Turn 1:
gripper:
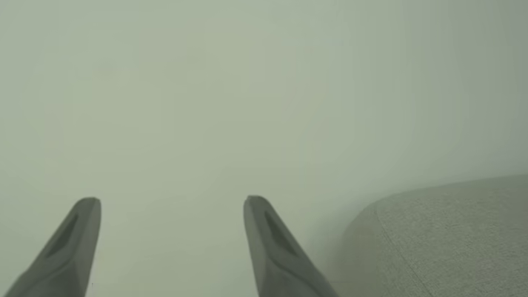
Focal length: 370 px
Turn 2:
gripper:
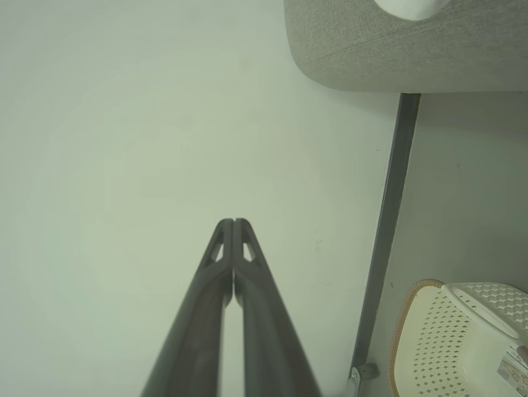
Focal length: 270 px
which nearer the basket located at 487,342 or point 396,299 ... The basket located at 487,342.
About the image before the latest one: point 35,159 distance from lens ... 0.514 meters.
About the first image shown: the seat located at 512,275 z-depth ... 0.327 meters.
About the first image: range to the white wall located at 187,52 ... 0.477 meters.
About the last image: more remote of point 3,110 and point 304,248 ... Point 304,248.
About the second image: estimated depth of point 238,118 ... 0.559 meters.
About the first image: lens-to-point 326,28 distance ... 0.480 meters.
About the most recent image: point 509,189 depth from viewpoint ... 0.454 meters.
